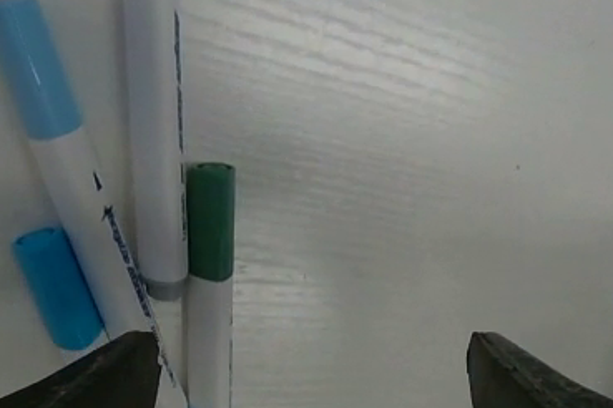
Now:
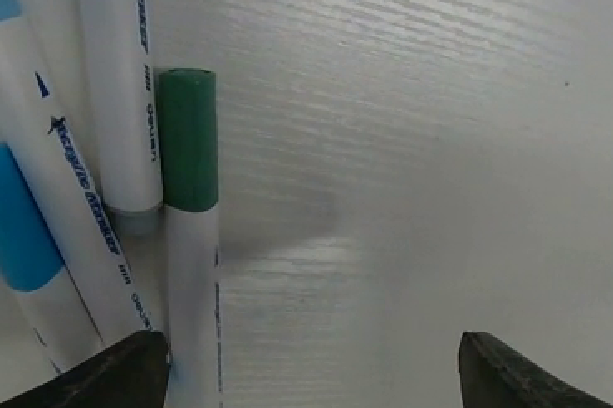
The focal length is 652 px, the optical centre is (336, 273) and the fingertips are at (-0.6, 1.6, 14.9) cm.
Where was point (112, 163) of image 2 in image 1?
[149, 242]
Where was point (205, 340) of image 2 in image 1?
[218, 388]
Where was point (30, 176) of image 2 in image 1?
[81, 254]
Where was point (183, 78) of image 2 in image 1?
[208, 172]
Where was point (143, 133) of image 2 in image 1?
[177, 217]
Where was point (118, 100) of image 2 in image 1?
[158, 192]
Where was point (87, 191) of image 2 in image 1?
[128, 266]
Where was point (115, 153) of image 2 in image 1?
[152, 234]
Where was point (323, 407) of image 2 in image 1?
out of view
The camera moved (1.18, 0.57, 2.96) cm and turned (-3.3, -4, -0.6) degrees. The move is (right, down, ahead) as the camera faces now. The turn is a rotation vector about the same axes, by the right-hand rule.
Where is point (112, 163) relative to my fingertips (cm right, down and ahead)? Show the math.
Same point in image 1: (149, 242)
Lens distortion: small
With the camera's turn undone = (149, 242) rotated by (3.3, 4, 0.6) degrees = (197, 203)
Parallax in x = 197 - 112 = 85 px
Pixels from centre = 197 - 336 = -139 px
Depth = (focal length * move right - pixels from centre * move ahead) / parallax = (652 * 1.18 - (-139) * 2.96) / 85 = (769.36 - (-411.44)) / 85 = 1180.8 / 85 = 13.9 cm
Right of the camera = (x - centre x) * depth / focal length = (112 - 336) * 13.9 / 652 = -4.8 cm
Down from the camera = (y - centre y) * depth / focal length = (163 - 273) * 13.9 / 652 = -2.3 cm
Offset = (right, down, depth) - fingertips = (-4.8, -2.3, 13.9) - (-0.6, 1.6, 14.9) = (-4.2, -3.9, -1.0) cm
Would the fingertips close on that exact spot? no
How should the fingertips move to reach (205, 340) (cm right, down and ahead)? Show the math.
Same point in image 1: (218, 388)
Lens distortion: small
With the camera's turn undone = (218, 388) rotated by (3.3, 4, 0.6) degrees = (264, 348)
Parallax in x = 264 - 205 = 59 px
Pixels from centre = 264 - 336 = -72 px
Depth = (focal length * move right - pixels from centre * move ahead) / parallax = (652 * 1.18 - (-72) * 2.96) / 59 = (769.36 - (-213.12)) / 59 = 982.48 / 59 = 16.7 cm
Right of the camera = (x - centre x) * depth / focal length = (205 - 336) * 16.7 / 652 = -3.4 cm
Down from the camera = (y - centre y) * depth / focal length = (340 - 273) * 16.7 / 652 = 1.7 cm
Offset = (right, down, depth) - fingertips = (-3.4, 1.7, 16.7) - (-0.6, 1.6, 14.9) = (-2.8, 0.1, 1.8) cm
Would the fingertips close on that exact spot? maybe
